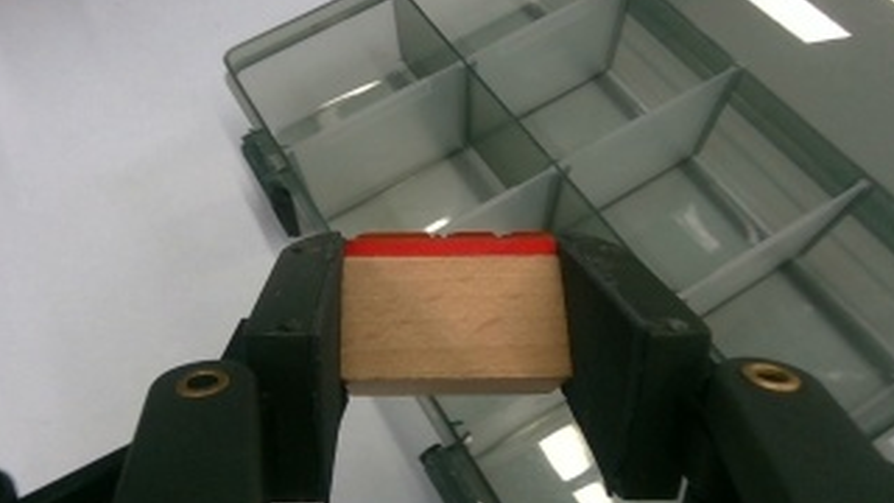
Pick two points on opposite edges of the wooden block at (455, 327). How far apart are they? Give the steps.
Real size: about 2.4 cm
Opposite edges: (453, 236), (457, 390)
Size in pixels = sqrt((457 - 453)^2 + (390 - 236)^2) = 154 px
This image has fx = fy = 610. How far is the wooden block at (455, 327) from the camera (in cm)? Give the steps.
Distance from the camera = focal length * real size / size in pixels = 610 * 2.4 / 154 = 9.5 cm
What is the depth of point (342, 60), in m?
0.22
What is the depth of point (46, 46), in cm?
27.1
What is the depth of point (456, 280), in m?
0.10
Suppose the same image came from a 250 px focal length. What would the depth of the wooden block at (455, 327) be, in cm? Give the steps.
Distance from the camera = focal length * real size / size in pixels = 250 * 2.4 / 154 = 3.9 cm
